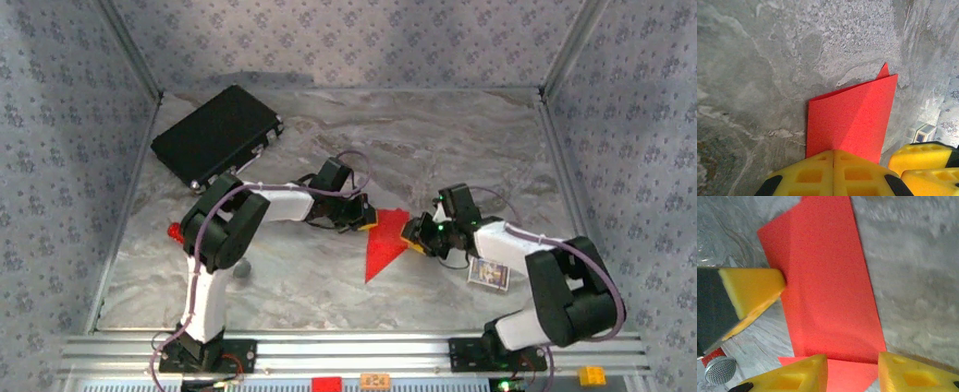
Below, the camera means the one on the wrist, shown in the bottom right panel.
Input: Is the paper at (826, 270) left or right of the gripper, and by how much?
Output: left: 0.016 m
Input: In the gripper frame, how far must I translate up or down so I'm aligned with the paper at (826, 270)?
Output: up: 0.034 m
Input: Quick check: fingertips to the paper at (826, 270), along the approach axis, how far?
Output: 0.037 m
